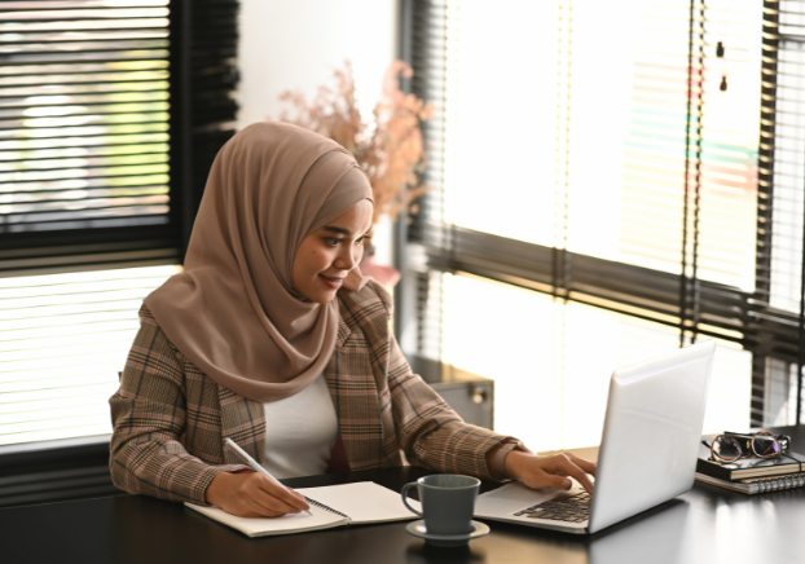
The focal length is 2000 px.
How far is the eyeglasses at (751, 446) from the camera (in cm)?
293.1
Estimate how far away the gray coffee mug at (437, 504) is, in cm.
260.3
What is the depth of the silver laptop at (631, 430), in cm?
271.6
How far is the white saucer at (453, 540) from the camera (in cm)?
261.5
